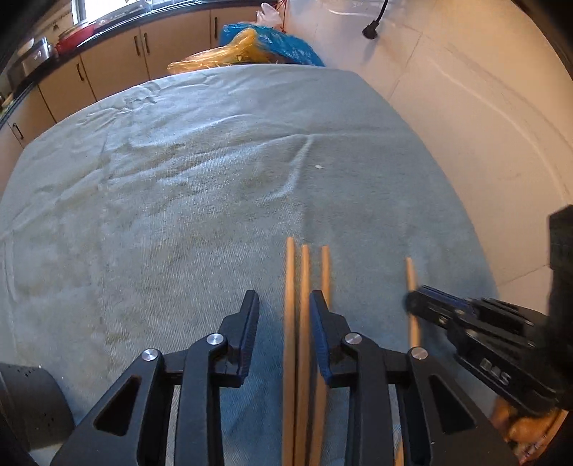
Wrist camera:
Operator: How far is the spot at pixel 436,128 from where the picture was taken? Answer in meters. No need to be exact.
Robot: 0.30
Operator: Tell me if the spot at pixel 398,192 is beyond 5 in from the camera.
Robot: yes
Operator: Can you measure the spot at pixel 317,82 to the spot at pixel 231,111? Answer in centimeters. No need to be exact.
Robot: 16
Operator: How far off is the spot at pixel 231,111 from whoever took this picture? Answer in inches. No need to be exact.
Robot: 9
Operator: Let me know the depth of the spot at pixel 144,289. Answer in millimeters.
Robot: 131
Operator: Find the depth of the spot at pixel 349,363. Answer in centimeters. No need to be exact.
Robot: 7
